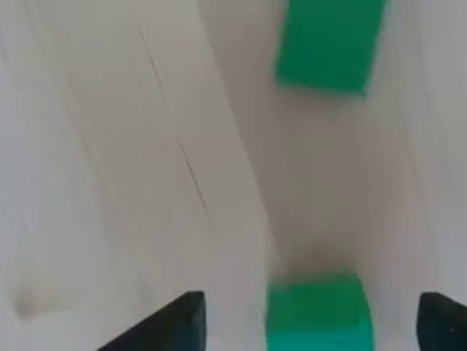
Input: Suppose the small green cube at pixel (319, 342) gets bumped rightward in the photo. Does that move it toward the centre?
Output: No
Input: If a hand at the photo's centre retreats from the long green block at pixel (332, 32), does it go right or left?
Output: Left
Input: Which way should the gripper drift, right or left, to steer clear of the small green cube at pixel (319, 342)?
Output: Left
Input: To turn away from the long green block at pixel (332, 32), should the wrist camera pan left or right?
Output: Left
